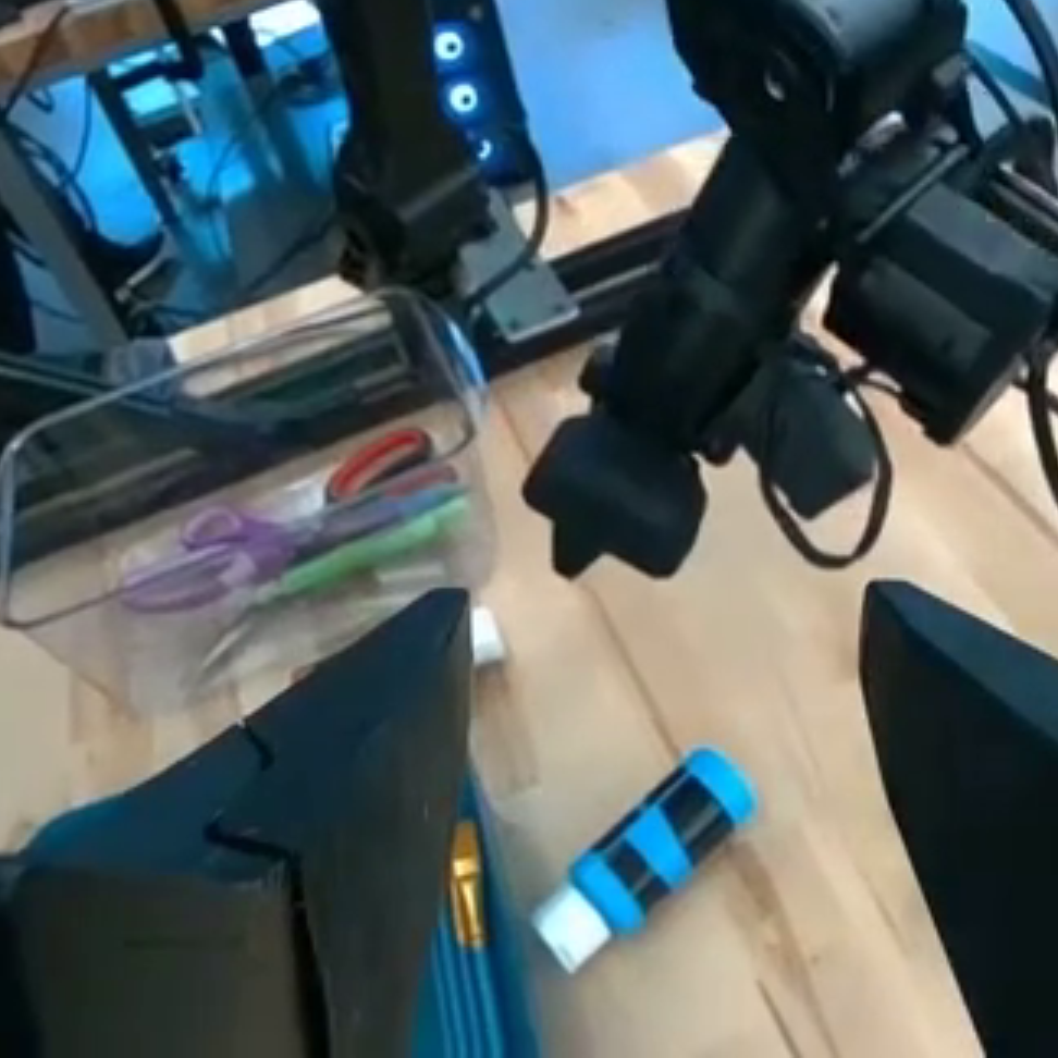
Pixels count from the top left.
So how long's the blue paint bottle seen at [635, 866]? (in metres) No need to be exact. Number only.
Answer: 0.10
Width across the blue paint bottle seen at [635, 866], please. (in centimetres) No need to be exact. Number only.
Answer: 3
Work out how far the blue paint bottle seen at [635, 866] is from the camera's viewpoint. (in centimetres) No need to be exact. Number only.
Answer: 41
